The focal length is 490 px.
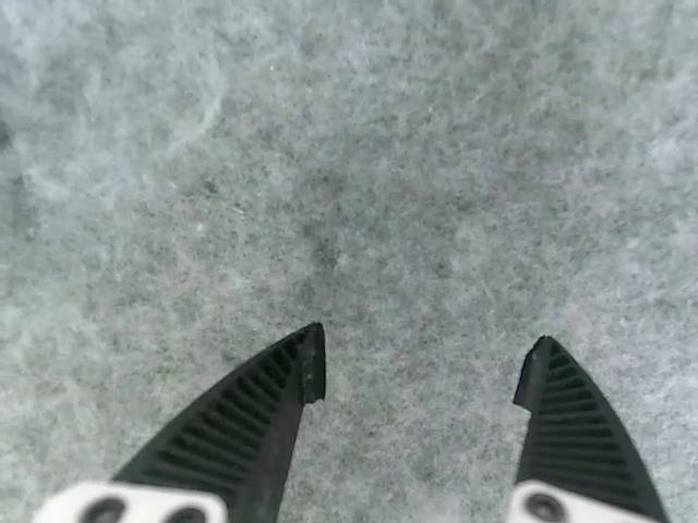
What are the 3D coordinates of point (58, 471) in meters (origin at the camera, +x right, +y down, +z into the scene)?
(-0.078, 0.059, 0.136)

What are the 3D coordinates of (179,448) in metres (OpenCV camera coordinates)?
(-0.028, 0.032, 0.084)

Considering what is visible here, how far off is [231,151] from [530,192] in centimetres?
7.5

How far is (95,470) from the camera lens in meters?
0.14

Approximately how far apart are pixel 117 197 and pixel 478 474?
0.12m

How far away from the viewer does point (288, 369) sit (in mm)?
108

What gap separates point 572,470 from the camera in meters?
0.08

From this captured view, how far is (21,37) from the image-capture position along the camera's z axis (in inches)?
4.47

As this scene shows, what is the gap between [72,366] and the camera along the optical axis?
0.428 feet

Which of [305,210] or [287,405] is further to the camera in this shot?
[305,210]

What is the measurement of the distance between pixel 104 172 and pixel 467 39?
9.2 cm

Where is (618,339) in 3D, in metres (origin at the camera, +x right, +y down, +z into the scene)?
(0.074, 0.022, 0.134)

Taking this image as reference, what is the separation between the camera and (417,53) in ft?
0.39

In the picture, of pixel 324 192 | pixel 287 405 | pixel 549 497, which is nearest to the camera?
pixel 549 497

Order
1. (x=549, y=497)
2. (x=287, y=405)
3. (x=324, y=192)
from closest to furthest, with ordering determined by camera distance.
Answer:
(x=549, y=497) < (x=287, y=405) < (x=324, y=192)

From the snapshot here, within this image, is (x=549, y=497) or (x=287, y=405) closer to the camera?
(x=549, y=497)

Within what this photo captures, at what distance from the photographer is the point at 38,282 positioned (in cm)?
12.6

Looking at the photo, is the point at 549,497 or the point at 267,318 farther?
the point at 267,318

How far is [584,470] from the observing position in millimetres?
82

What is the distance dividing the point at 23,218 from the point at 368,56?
9.3cm

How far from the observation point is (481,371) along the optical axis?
13.5 cm

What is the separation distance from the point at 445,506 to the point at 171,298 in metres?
0.10
